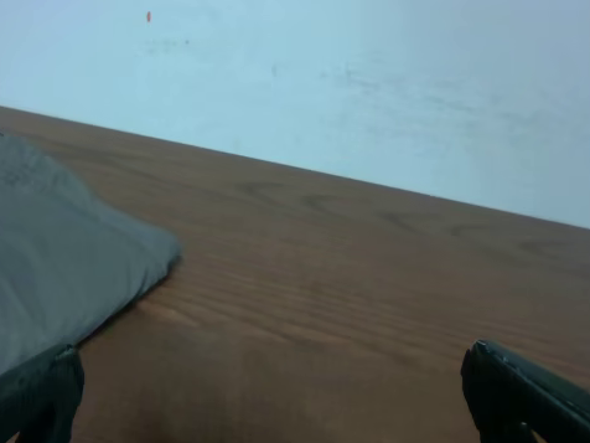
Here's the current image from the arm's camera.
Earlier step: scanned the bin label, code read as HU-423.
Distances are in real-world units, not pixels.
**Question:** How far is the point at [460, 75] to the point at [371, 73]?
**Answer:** 0.115 meters

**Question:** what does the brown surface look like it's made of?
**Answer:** Wood, or a wood-look finish

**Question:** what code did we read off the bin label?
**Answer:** HU-423

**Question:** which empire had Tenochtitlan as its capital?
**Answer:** Tenochtitlan was the capital of the Aztec Empire.

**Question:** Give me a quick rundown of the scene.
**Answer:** A brown wood-grain surface fills the lower part of the view, with a pale, slightly marked wall behind it. A grey, soft-looking item sits at the left edge. Dark gripper fingertips show in the two bottom corners.

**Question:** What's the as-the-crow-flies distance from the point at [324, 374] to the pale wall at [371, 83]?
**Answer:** 0.384 meters

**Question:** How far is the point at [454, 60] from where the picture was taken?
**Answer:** 0.519 meters

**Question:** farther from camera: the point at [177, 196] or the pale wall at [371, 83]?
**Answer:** the pale wall at [371, 83]

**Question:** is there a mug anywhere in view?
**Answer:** No, no mug in view

